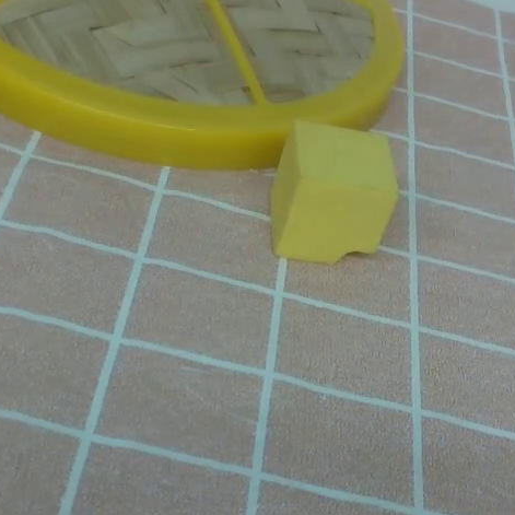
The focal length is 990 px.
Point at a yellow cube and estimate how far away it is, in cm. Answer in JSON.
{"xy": [335, 183], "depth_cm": 32.5}
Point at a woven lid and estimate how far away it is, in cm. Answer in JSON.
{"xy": [116, 26], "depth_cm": 37.3}
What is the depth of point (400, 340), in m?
0.330
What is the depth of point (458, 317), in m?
0.345
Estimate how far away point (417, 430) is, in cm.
30.3
